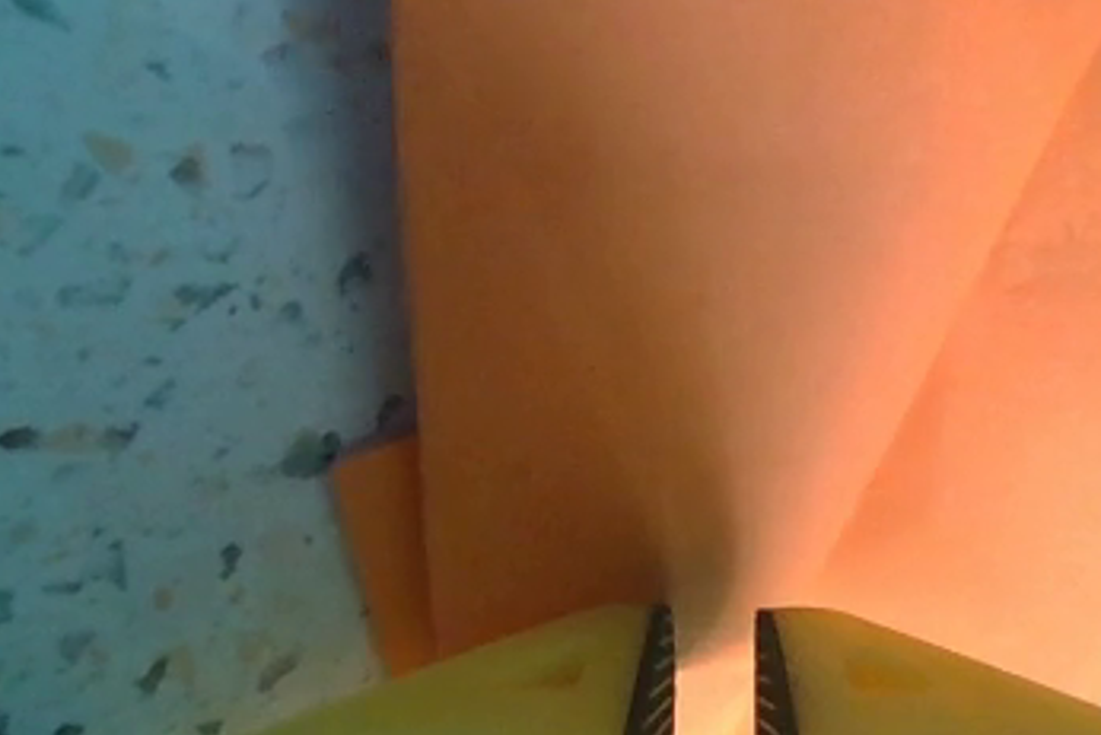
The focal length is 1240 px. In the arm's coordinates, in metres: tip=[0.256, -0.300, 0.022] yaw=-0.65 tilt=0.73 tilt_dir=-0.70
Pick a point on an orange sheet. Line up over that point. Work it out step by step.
Orange sheet: pixel (863, 275)
Going straight down, the gripper lands at: (695, 650)
Offset right in the picture ≈ 0.013 m
Offset up in the picture ≈ 0.029 m
Picture right, in the arm's axes = (cos(yaw), sin(yaw)) = (cos(-0.65), sin(-0.65)) = (0.796, -0.605)
Picture up, in the arm's axes = (-sin(yaw), cos(yaw)) = (0.605, 0.796)
Move = offset right × picture right + offset up × picture up = 0.013 × (0.796, -0.605) + 0.029 × (0.605, 0.796) = (0.028, 0.015) m
Target = tip + move = (0.256, -0.300) + (0.028, 0.015) = (0.284, -0.285) m
Length of the move = √(0.028² + 0.015²) = 0.032 m
Lined up to begin with (within 0.02 m)? 0.032 ≥ 0.02, so no
